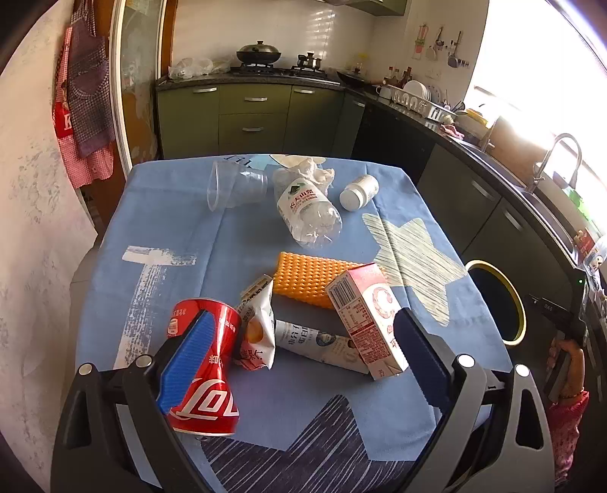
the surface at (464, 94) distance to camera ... 98.1 centimeters.
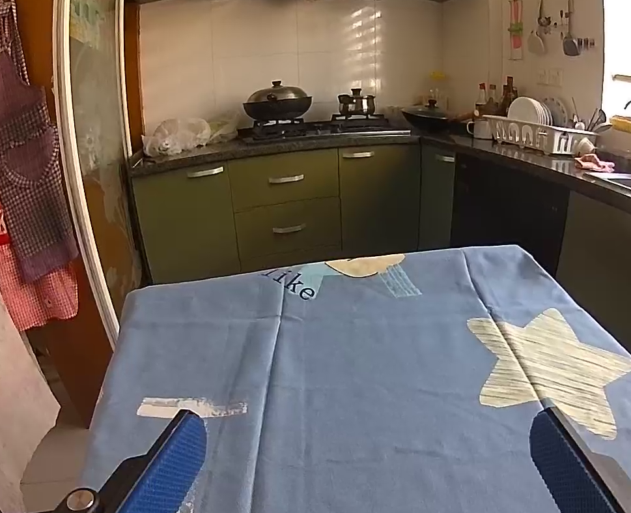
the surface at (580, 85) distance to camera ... 134.2 centimeters.
